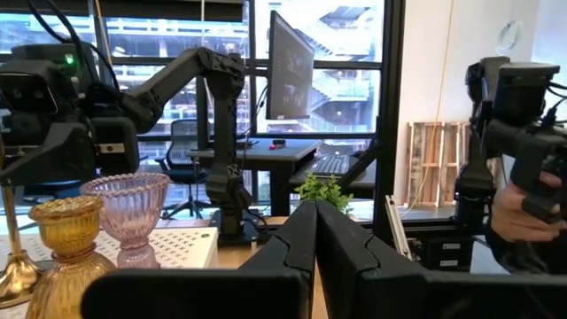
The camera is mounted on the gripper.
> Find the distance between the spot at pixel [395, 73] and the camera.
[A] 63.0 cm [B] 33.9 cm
[A] 63.0 cm
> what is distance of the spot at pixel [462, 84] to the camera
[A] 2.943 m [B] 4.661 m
[A] 2.943 m
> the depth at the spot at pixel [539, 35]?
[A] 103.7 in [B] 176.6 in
[A] 103.7 in
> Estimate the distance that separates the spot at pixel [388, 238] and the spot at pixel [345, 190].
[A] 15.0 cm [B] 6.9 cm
[A] 15.0 cm
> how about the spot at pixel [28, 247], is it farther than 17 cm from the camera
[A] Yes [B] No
[A] Yes
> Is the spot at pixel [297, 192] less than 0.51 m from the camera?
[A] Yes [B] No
[B] No
